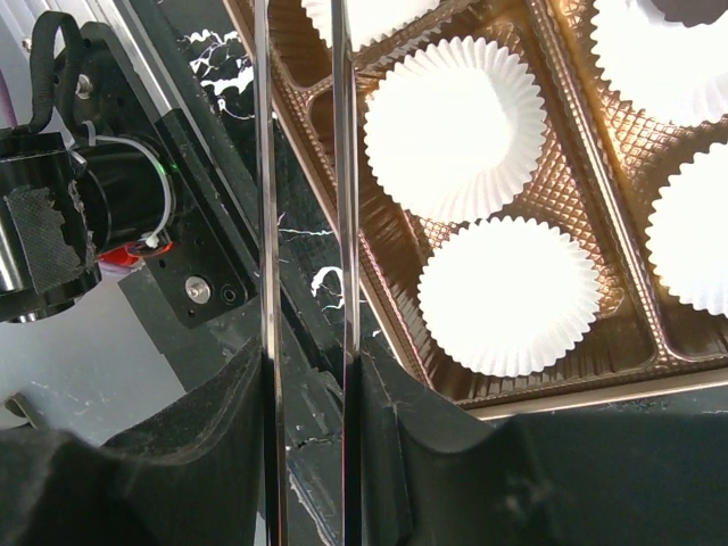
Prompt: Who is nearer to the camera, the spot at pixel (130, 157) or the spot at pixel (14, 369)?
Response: The spot at pixel (130, 157).

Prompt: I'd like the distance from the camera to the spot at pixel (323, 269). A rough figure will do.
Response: 293 mm.

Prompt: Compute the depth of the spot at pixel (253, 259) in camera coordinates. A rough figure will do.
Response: 315 mm.

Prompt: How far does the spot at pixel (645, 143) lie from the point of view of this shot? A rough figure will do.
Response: 195 mm.

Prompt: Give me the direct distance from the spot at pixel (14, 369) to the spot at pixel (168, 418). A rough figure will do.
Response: 499 mm.

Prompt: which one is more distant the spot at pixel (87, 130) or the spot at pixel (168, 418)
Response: The spot at pixel (87, 130).

